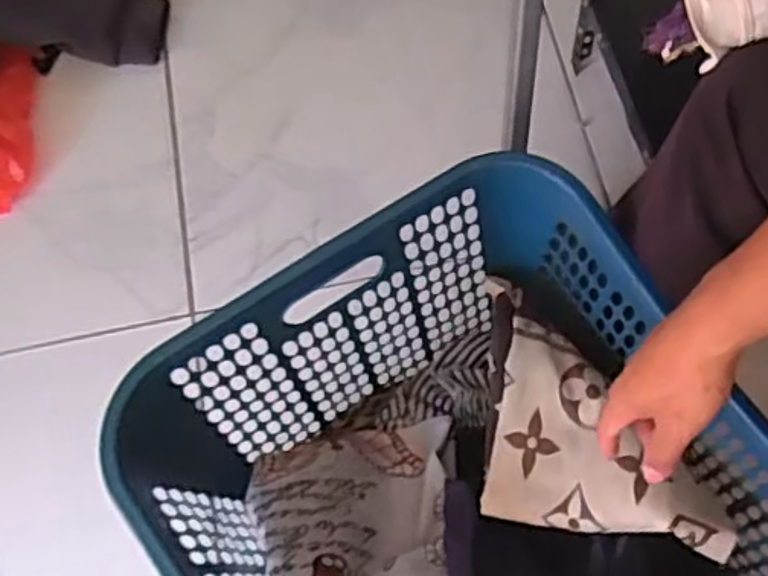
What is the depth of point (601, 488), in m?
0.718
